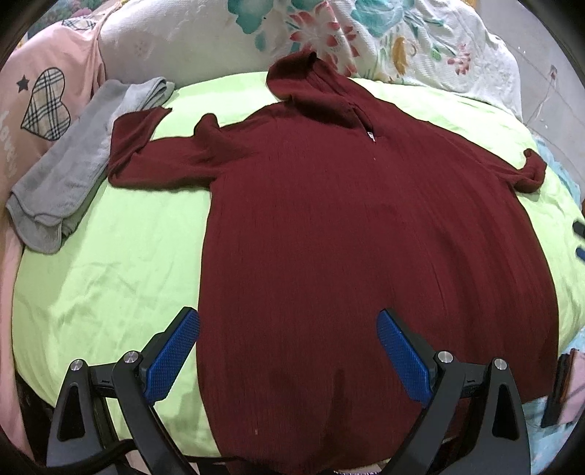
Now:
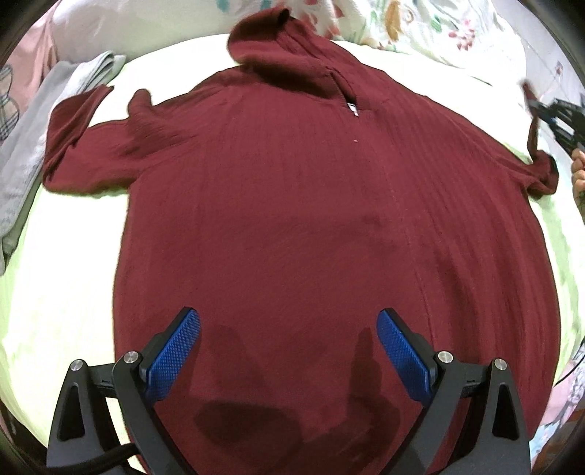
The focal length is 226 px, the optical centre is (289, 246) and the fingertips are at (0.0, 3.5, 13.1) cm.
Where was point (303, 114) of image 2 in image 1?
[335, 140]
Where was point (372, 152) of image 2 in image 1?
[387, 167]
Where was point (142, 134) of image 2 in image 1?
[214, 148]
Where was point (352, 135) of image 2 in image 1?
[372, 155]
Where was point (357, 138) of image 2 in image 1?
[375, 157]
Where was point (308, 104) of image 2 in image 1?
[338, 132]
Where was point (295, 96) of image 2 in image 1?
[328, 126]
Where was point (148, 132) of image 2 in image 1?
[219, 147]
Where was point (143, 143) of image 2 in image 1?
[216, 155]
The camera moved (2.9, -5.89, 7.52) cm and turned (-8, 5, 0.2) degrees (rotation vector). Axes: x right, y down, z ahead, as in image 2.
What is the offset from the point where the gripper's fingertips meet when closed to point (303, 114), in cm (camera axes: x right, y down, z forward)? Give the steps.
Same point in image 1: (335, 140)
Lens distortion: too large to triangulate
Depth by eye ≈ 23.3 cm
Right of the camera ≈ 1.7 cm
Down from the camera ≈ -15.5 cm
From the fingertips = (right, down, depth) - fingertips = (1.7, -15.5, 23.3) - (0.0, 3.5, 13.1) = (1.7, -19.0, 10.2) cm
Between the fingers? no
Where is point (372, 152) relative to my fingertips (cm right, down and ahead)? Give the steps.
Same point in image 1: (387, 167)
Lens distortion: too large to triangulate
Depth by eye ≈ 22.2 cm
Right of the camera ≈ 9.2 cm
Down from the camera ≈ -10.3 cm
From the fingertips = (right, down, depth) - fingertips = (9.2, -10.3, 22.2) - (0.0, 3.5, 13.1) = (9.2, -13.8, 9.1) cm
Between the fingers? no
